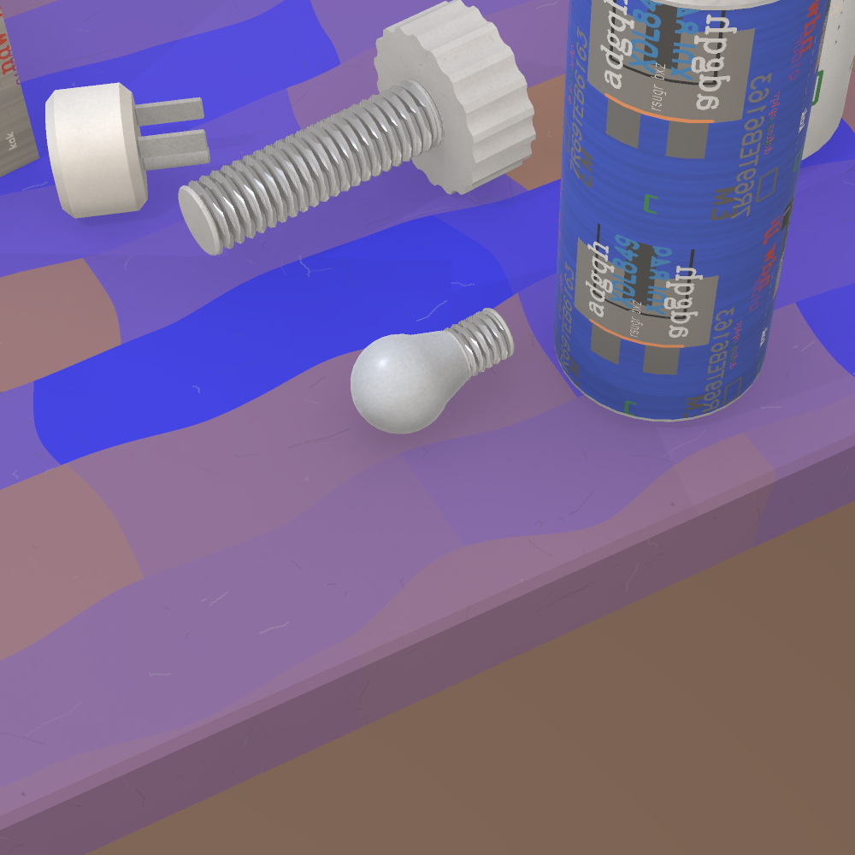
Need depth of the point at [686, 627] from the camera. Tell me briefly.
Roughly 1.144 meters.
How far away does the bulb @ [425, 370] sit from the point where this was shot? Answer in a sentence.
I'd estimate 0.433 meters.
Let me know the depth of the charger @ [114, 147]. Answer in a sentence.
I'd estimate 0.474 meters.
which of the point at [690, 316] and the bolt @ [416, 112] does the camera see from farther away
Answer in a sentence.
That's the bolt @ [416, 112].
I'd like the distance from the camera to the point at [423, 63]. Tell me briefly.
0.472 meters.
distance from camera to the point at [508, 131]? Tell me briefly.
Maybe 0.475 meters.
